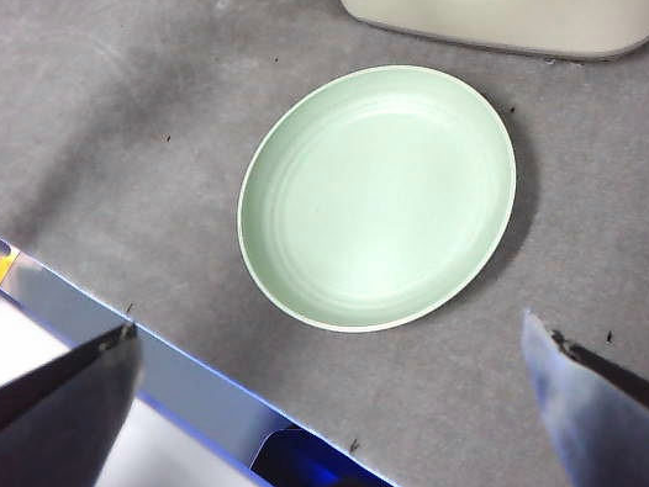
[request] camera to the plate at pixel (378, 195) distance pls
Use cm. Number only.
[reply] 39.2
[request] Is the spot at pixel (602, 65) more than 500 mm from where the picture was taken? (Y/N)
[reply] N.
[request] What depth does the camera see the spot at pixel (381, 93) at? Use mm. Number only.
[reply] 408
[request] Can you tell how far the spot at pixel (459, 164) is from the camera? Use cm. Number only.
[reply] 37.3
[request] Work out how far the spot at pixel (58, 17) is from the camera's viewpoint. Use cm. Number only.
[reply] 63.7
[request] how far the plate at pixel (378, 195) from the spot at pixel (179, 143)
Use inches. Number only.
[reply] 8.0
